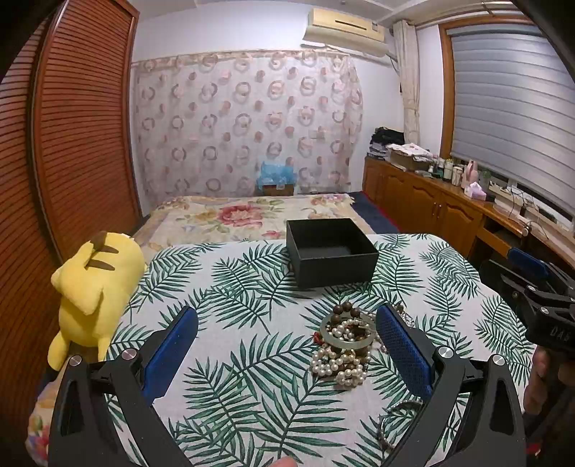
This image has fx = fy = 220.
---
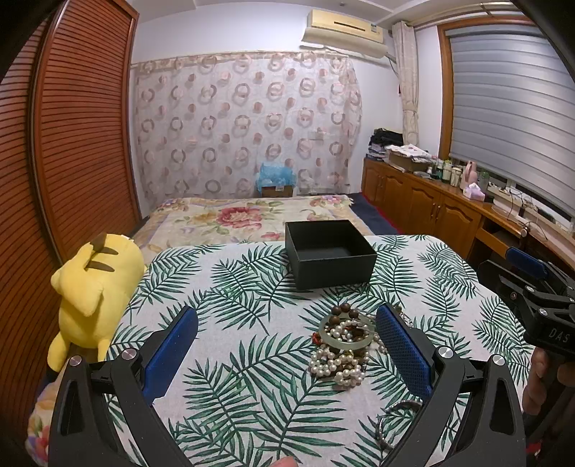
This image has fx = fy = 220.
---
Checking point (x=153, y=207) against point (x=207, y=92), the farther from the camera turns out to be point (x=153, y=207).
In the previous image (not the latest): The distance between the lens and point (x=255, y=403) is 0.18 m.
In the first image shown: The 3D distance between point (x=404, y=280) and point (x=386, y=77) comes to 2.54 m.
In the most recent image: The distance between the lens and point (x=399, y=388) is 0.19 m.
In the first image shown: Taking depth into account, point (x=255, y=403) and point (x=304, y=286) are 0.19 m apart.
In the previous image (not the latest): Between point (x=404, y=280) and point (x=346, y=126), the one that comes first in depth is point (x=404, y=280).
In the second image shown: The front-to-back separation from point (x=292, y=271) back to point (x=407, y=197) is 1.27 m.
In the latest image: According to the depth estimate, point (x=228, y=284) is 0.34 m from the camera.
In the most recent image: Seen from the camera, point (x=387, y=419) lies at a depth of 0.16 m.
